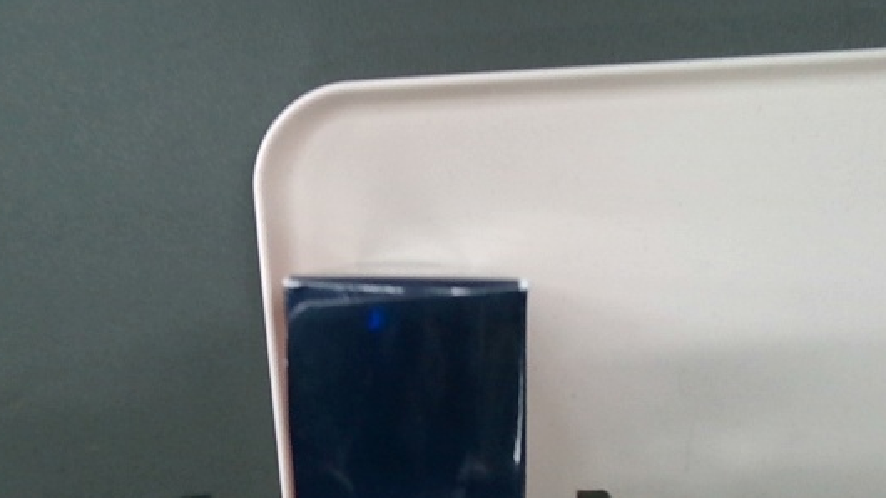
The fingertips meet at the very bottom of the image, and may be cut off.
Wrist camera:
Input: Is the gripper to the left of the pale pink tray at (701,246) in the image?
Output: Yes
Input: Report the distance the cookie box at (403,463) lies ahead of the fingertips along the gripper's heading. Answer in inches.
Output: 0.5
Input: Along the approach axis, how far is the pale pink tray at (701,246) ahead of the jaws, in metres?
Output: 0.064
